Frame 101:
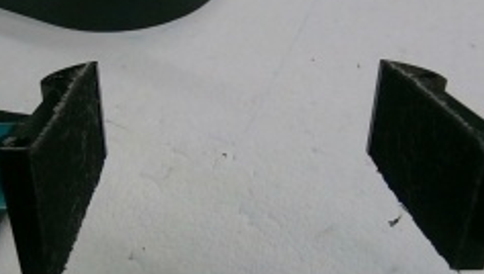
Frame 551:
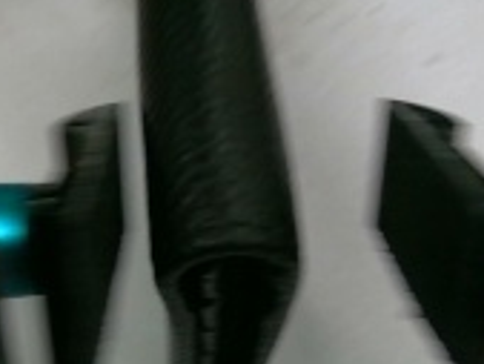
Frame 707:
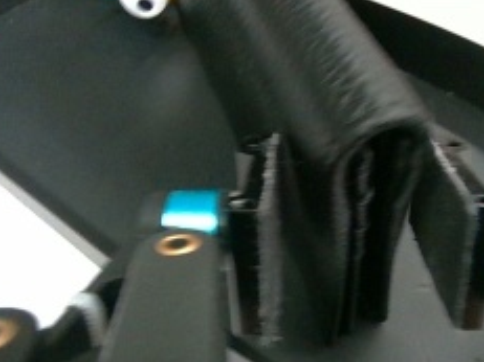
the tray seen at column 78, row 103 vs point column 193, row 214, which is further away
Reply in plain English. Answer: The tray seen at column 78, row 103 sits farther back.
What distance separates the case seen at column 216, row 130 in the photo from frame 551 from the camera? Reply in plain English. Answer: 0.095 metres, roughly.
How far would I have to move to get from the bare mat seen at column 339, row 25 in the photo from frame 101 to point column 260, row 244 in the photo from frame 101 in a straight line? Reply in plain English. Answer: My estimate is 0.166 metres.
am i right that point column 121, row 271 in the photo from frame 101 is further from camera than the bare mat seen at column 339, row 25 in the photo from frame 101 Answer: no
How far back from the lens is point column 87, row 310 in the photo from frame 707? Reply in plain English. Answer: Somewhere near 0.068 metres.
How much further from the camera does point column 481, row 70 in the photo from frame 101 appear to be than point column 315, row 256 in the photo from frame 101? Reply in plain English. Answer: Around 0.086 metres, I think.
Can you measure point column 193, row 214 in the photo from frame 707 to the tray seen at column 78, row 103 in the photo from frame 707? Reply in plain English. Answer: I'd say 0.149 metres.
